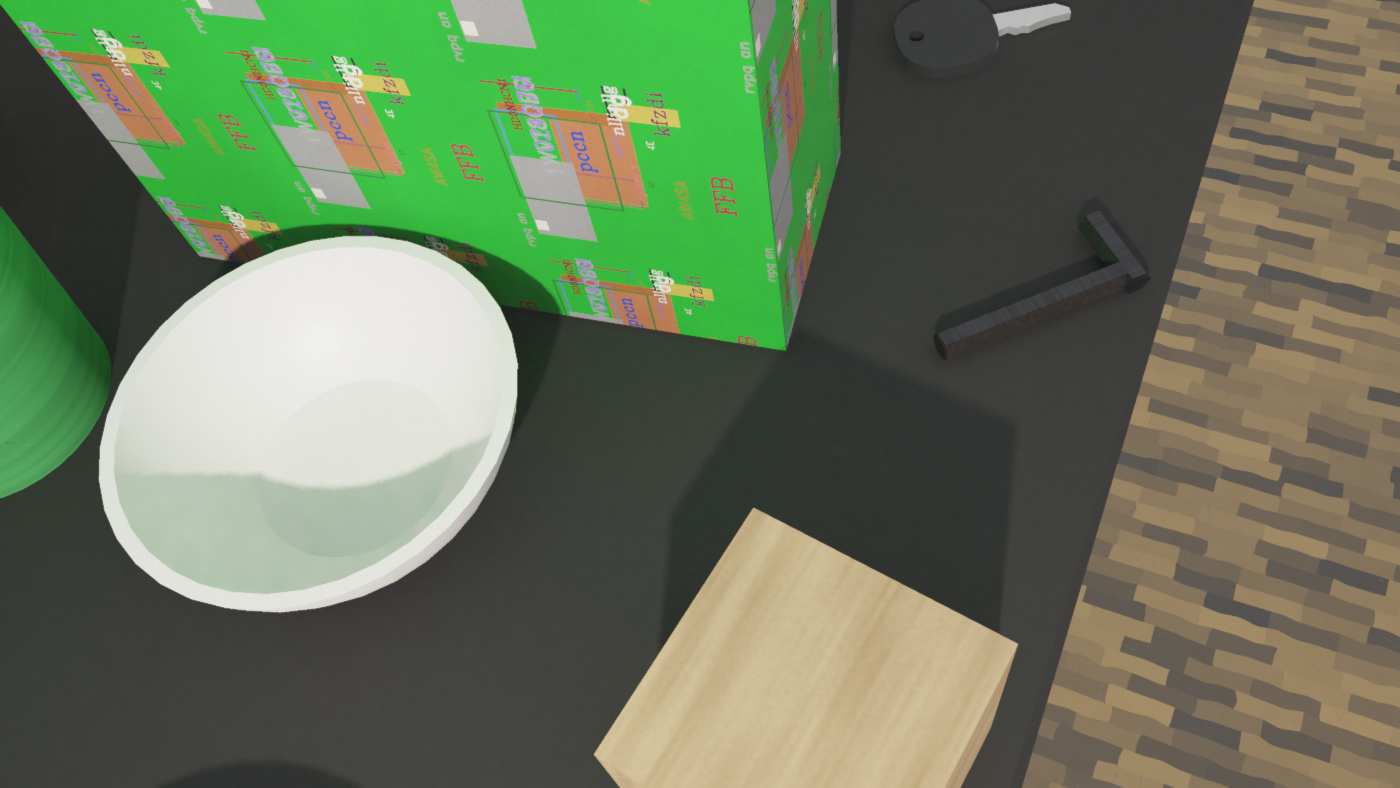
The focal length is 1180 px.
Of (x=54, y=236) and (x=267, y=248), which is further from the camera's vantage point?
(x=54, y=236)

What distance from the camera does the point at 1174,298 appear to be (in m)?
1.092

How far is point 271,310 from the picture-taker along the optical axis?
26.0 cm

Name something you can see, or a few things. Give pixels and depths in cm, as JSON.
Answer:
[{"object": "hex key", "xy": [1055, 298], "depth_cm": 25.4}]

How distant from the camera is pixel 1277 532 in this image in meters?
0.966

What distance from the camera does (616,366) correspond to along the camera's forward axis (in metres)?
0.265

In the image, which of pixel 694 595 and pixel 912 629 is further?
pixel 694 595

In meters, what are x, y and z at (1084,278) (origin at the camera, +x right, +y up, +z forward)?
(0.083, 0.025, 0.255)

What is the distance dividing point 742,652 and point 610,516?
0.237 ft

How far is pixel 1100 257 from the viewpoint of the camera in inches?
10.27

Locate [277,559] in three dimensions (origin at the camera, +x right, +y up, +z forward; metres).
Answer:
(-0.087, -0.034, 0.243)

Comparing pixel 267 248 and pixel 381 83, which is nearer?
pixel 381 83

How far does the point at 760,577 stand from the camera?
0.186 meters

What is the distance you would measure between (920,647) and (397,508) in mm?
121

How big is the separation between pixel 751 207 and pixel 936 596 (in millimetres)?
83

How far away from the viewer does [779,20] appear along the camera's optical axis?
201 millimetres

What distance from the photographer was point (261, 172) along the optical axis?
256mm

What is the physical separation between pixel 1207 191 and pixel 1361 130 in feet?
0.562
